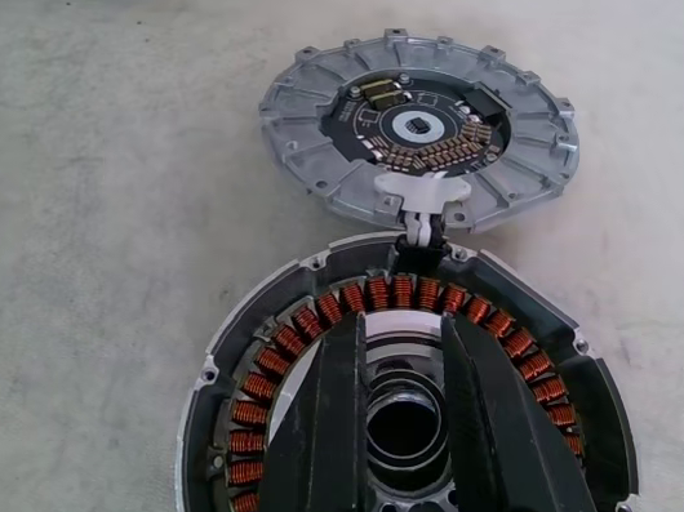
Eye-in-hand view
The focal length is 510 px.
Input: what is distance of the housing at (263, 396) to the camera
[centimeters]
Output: approximately 11.0 centimeters
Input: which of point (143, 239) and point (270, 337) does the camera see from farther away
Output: point (143, 239)
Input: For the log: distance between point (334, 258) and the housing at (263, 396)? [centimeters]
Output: approximately 3.5 centimeters
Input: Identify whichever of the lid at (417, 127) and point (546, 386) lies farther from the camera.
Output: the lid at (417, 127)
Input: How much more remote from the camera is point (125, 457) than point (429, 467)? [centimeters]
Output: approximately 2.1 centimeters
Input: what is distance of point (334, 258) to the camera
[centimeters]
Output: approximately 12.0 centimeters
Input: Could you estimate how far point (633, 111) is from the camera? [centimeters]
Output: approximately 17.6 centimeters
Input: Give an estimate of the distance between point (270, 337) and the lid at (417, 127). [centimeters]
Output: approximately 7.5 centimeters
